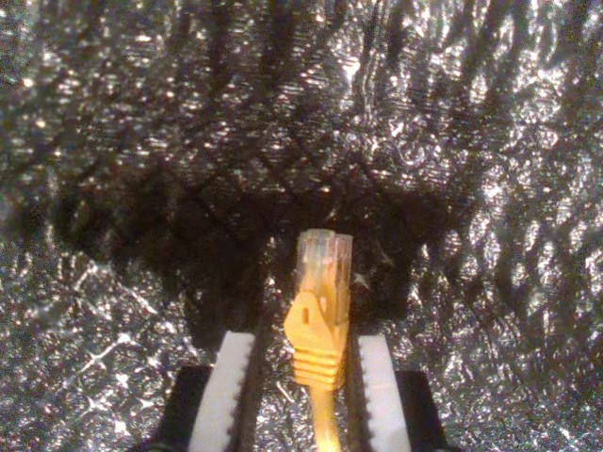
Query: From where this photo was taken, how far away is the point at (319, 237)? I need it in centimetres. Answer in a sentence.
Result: The camera is 13.2 centimeters from the point at (319, 237).
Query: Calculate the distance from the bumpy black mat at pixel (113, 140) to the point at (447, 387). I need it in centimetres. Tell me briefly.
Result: Roughly 10.4 centimeters in a straight line.
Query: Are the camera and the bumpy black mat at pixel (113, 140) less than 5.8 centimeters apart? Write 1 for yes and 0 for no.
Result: 0
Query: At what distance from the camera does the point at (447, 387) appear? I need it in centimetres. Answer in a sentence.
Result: Its depth is about 15.3 centimeters.
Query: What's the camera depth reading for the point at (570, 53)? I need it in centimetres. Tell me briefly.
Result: Somewhere near 12.9 centimeters.
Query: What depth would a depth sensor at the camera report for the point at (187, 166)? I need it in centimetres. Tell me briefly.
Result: 12.7 centimeters.
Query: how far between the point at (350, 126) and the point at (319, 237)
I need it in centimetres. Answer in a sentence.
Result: My estimate is 2.6 centimeters.
